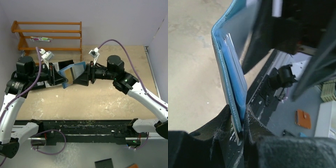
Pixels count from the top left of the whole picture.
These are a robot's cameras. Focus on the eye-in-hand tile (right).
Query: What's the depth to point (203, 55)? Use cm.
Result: 53 centimeters.
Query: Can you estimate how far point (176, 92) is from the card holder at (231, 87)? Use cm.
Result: 39 centimeters.
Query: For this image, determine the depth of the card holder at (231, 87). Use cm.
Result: 10 centimeters.
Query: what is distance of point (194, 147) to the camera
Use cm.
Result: 4 centimeters.
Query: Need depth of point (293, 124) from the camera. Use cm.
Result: 69 centimeters.
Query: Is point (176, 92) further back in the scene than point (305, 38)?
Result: Yes.
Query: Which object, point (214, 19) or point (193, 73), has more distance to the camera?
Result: Point (214, 19).
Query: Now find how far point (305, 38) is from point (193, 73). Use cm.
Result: 40 centimeters.
